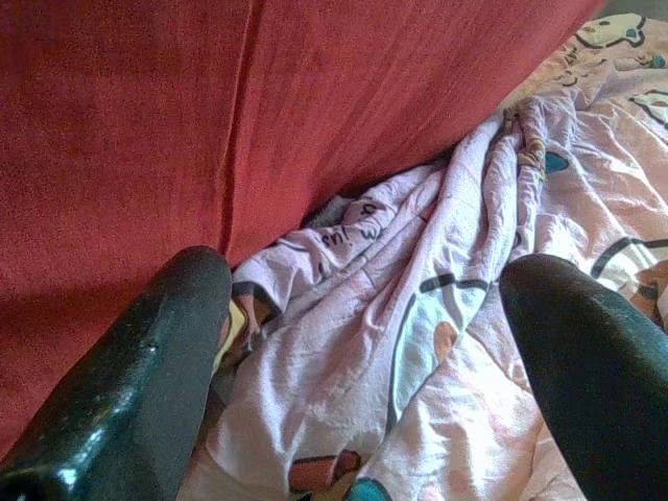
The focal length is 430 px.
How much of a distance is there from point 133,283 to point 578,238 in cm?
49.4

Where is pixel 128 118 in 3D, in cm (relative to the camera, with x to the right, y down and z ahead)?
(-5.3, -3.4, 10.8)

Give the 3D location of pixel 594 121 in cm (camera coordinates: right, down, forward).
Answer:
(42.3, -21.0, 67.6)

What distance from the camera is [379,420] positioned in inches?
12.18

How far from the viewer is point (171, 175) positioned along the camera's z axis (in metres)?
0.138

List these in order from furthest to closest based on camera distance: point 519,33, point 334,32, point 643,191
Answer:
point 643,191 → point 519,33 → point 334,32

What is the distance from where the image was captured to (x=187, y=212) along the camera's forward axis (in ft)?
0.527

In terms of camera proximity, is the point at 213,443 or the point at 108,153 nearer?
the point at 108,153

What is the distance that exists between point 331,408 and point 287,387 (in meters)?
0.035

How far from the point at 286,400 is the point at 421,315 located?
0.127m

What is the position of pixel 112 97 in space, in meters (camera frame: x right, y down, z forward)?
(-0.053, -0.037, 0.100)

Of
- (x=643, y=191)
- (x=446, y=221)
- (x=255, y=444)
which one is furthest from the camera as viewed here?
(x=643, y=191)

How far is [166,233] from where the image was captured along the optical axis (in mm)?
159

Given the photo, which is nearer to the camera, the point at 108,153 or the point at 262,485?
the point at 108,153

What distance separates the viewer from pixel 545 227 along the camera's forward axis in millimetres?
485

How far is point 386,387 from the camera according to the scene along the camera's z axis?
314 mm

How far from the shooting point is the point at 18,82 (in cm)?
8.2

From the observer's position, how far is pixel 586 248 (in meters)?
0.482

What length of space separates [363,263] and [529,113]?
453 millimetres

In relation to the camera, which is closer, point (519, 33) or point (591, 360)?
point (591, 360)

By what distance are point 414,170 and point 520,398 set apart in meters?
0.265

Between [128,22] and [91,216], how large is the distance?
0.058 meters

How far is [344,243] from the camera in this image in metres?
0.363
